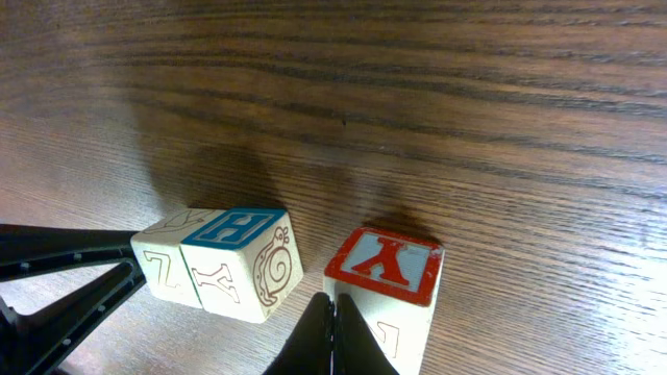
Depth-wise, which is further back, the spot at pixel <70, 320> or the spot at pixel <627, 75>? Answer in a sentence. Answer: From the camera's viewpoint, the farther of the spot at pixel <70, 320> and the spot at pixel <627, 75> is the spot at pixel <70, 320>.
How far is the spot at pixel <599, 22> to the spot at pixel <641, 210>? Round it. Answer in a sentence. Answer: In the real scene, the spot at pixel <599, 22> and the spot at pixel <641, 210> are separated by 2 in, point to point.
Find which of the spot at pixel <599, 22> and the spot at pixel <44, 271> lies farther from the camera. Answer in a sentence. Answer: Of the spot at pixel <599, 22> and the spot at pixel <44, 271>, the one farther from the camera is the spot at pixel <44, 271>.
